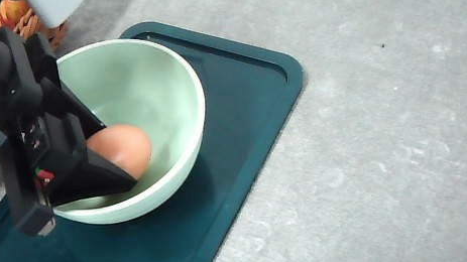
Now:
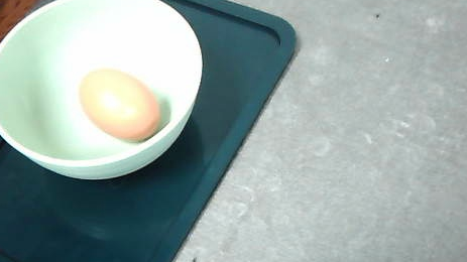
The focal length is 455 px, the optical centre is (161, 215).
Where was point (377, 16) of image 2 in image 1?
[383, 46]
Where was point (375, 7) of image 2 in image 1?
[380, 38]
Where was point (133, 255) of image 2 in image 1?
out of view
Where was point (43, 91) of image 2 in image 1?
hidden
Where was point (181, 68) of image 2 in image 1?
[191, 110]
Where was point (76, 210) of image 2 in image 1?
[96, 252]
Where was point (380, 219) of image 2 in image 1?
[400, 248]
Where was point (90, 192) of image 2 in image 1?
[109, 234]
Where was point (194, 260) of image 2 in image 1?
out of view
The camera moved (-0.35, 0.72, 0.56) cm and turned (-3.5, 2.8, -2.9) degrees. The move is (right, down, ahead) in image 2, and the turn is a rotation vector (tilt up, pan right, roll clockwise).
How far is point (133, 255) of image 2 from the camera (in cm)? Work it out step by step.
In image 1: out of view, so can't triangulate
Depth ≈ 29.2 cm
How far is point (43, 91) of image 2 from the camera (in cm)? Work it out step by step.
In image 1: hidden, so can't triangulate
Depth ≈ 32.4 cm
